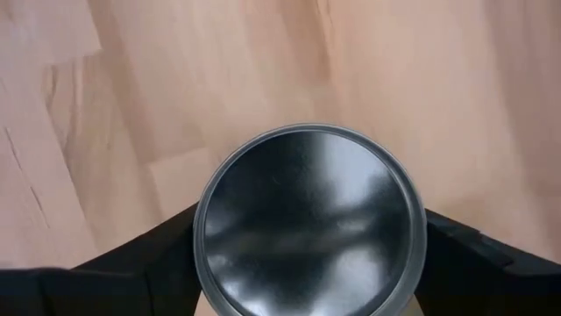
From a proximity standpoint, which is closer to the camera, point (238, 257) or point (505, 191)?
point (238, 257)

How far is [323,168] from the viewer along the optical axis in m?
0.083

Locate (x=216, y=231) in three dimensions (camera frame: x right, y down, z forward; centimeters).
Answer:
(-1.8, 2.0, 8.1)

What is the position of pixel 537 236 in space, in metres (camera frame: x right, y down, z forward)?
(0.186, 0.055, 0.202)

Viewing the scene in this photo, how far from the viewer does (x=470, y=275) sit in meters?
0.065

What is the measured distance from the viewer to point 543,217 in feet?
0.661

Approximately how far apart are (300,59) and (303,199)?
134mm

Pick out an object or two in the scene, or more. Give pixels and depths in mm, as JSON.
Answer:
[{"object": "can", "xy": [308, 219], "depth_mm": 81}]

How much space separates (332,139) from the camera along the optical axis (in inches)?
3.32

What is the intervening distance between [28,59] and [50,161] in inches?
2.70

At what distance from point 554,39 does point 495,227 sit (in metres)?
0.136

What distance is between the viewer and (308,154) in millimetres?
84

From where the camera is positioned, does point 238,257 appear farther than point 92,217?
No

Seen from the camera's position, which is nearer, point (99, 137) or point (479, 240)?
point (479, 240)

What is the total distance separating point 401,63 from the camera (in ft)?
0.632

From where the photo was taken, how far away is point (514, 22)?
19.4cm

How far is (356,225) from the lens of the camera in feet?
0.264
